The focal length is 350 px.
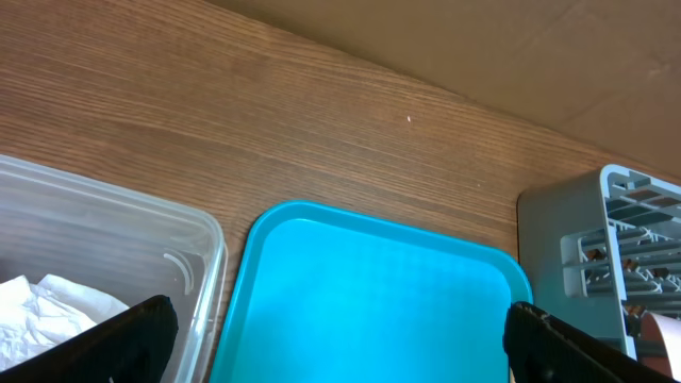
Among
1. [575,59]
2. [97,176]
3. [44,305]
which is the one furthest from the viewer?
[575,59]

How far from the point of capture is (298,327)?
0.304 metres

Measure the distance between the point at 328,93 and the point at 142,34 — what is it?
0.657 feet

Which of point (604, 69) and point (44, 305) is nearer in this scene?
point (44, 305)

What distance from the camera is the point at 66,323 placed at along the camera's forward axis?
21.4 cm

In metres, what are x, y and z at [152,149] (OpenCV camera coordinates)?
(-0.174, -0.040, 0.318)

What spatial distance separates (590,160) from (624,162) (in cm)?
6.9

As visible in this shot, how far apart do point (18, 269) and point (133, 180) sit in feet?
0.334

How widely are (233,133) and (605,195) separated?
0.369m

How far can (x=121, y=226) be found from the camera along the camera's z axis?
11.15 inches

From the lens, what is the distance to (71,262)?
269 mm

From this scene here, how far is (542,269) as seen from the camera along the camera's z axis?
0.368m

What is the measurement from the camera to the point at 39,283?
243 mm

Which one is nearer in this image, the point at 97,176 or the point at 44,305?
the point at 44,305

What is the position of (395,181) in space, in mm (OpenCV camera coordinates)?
(60, -13, 385)

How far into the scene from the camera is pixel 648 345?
311 millimetres

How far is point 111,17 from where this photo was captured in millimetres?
346

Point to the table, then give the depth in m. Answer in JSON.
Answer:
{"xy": [318, 106], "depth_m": 0.386}
